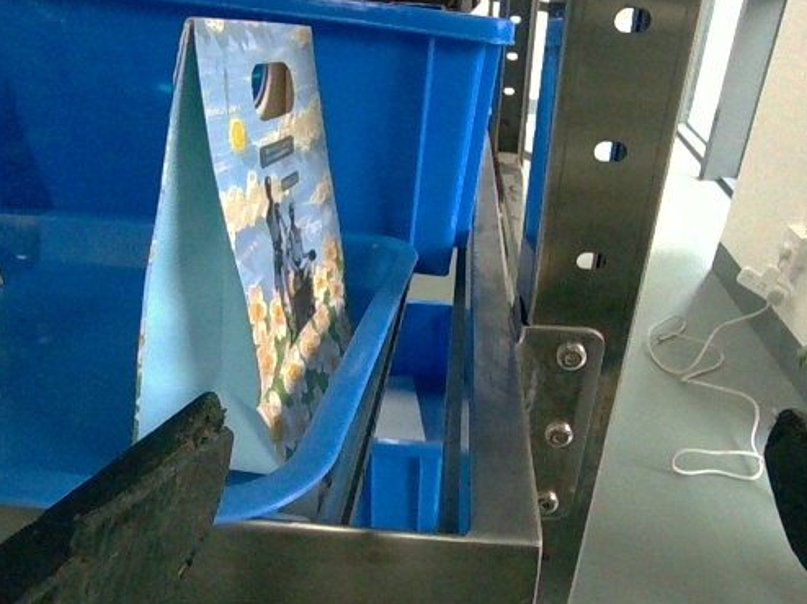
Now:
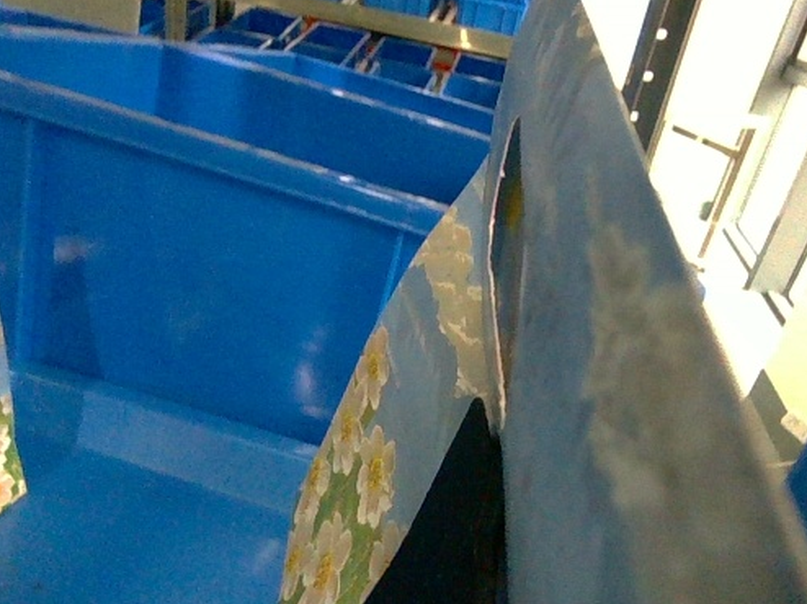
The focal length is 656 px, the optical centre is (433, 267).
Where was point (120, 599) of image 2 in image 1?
[87, 329]
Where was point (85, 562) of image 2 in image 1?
[57, 313]
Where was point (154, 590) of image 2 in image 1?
[114, 324]
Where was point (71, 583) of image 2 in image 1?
[46, 323]
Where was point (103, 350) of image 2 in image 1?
[47, 175]
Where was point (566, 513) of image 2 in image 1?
on the gripper
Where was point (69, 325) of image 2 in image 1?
[15, 159]
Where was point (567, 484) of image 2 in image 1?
on the gripper
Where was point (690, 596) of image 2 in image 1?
on the gripper
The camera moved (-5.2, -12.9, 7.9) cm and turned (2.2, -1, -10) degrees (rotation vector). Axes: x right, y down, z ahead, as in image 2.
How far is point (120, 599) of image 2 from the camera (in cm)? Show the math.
Same point in image 1: (87, 329)
Lens distortion: small
Corrected for the turn = (87, 329) rotated by (-2.2, 1, 10) degrees = (93, 294)
Disparity in y = 294 − 599 = -305 px
Pixels from centre = 294 − 267 = 27 px
Depth = (focal length × move down − pixels from centre × move ahead) / disparity = (656 × (-12.9) − 27 × 7.9) / (-305) = (-8462.4 − 213.3) / (-305) = -8675.7 / (-305) = 28.4 cm
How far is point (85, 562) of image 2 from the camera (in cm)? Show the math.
Same point in image 1: (57, 313)
Lens distortion: small
Corrected for the turn = (57, 313) rotated by (-2.2, 1, 10) degrees = (67, 273)
Disparity in y = 273 − 562 = -289 px
Pixels from centre = 273 − 267 = 6 px
Depth = (focal length × move down − pixels from centre × move ahead) / disparity = (656 × (-12.9) − 6 × 7.9) / (-289) = (-8462.4 − 47.4) / (-289) = -8509.8 / (-289) = 29.4 cm
